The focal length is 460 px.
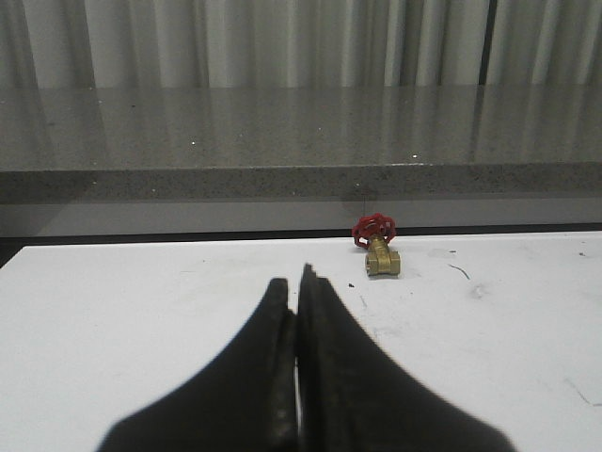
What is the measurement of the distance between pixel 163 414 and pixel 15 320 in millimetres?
447

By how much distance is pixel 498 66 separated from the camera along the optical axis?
113.2cm

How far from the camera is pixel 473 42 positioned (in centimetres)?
109.5

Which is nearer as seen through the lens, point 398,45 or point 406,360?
point 406,360

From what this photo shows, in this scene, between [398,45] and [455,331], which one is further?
[398,45]

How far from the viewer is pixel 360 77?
44.86 inches

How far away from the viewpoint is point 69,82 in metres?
1.094

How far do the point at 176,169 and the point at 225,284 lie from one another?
0.508ft

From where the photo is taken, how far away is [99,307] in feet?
1.467

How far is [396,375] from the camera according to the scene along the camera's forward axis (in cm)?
7.5

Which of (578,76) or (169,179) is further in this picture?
(578,76)

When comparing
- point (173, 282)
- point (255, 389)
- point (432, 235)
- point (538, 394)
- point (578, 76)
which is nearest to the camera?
point (255, 389)

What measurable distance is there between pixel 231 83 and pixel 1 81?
531 mm

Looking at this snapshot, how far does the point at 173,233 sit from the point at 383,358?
53.3 centimetres

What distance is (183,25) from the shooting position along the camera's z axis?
3.537 ft

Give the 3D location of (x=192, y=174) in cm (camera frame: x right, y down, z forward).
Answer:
(-13.0, -3.6, 54.7)

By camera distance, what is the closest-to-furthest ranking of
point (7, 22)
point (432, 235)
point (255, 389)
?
point (255, 389) → point (432, 235) → point (7, 22)

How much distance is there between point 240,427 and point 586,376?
392 mm

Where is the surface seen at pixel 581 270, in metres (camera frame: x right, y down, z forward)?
(0.304, 0.071, 0.506)

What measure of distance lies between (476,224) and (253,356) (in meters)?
0.564

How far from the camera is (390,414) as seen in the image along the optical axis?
0.064 meters

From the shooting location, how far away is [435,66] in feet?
3.704

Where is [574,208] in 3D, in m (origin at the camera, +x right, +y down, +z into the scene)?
(0.344, 0.004, 0.587)
